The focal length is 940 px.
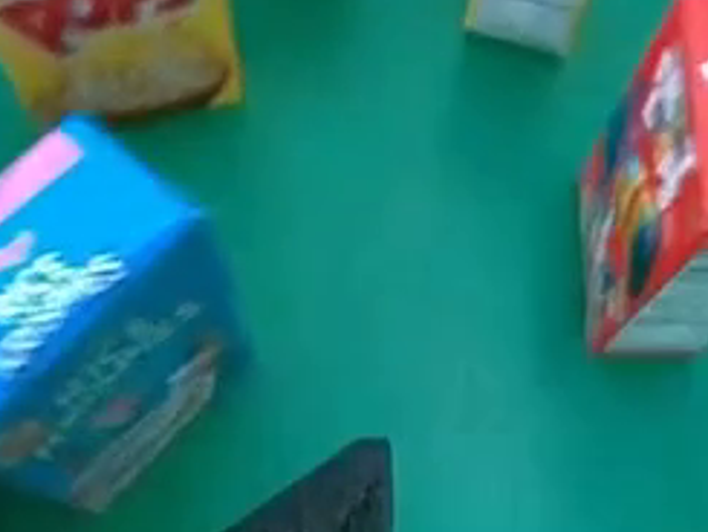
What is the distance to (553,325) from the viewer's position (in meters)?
0.338

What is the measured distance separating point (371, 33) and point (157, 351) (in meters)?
0.180

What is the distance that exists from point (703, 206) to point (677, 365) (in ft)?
0.402

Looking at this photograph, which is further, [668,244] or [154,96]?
[154,96]

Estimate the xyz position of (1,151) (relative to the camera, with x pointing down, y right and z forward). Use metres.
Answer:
(-0.040, -0.124, 0.358)

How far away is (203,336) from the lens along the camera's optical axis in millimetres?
273

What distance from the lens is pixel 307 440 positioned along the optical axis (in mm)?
321

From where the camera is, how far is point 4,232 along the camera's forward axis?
0.212 m

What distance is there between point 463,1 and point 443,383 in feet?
0.525

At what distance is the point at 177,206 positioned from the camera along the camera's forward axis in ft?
0.718

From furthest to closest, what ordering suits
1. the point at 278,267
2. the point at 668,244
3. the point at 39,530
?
the point at 278,267 > the point at 39,530 > the point at 668,244

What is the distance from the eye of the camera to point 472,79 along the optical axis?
0.374 metres

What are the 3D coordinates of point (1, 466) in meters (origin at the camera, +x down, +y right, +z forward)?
(0.047, -0.080, 0.227)

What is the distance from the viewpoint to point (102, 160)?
0.723ft

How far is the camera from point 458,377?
0.330 m

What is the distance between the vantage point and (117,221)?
215 millimetres

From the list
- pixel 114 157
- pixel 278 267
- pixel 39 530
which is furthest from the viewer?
pixel 278 267

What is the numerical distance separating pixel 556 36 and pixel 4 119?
0.208m

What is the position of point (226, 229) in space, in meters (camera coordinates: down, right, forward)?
(-0.013, -0.044, 0.348)

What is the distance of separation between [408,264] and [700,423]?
0.122 m

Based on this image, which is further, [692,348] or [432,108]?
[432,108]

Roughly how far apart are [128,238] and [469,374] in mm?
154

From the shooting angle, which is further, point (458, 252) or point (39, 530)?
point (458, 252)
